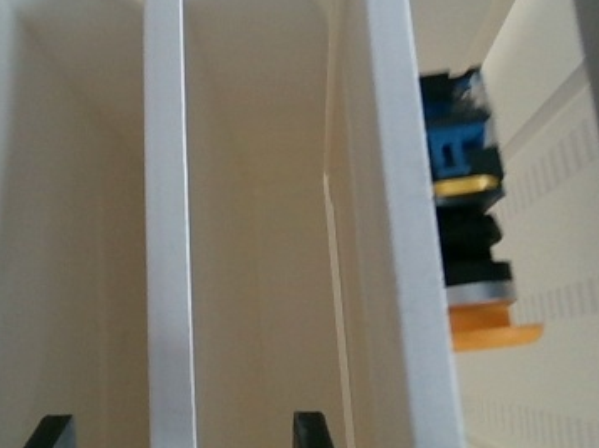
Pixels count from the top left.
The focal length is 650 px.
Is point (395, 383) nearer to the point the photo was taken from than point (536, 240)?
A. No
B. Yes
B. Yes
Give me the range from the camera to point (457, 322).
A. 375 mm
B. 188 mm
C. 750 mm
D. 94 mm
B. 188 mm
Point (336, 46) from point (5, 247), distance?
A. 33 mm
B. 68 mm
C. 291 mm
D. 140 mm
D. 140 mm
